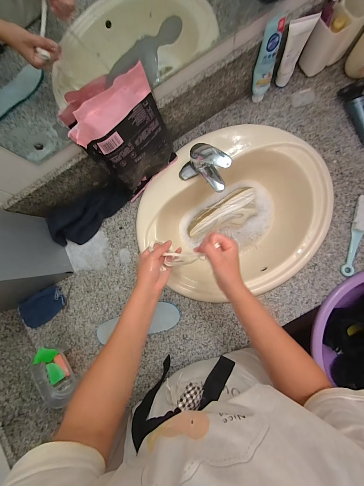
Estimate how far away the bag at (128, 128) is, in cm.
49.8
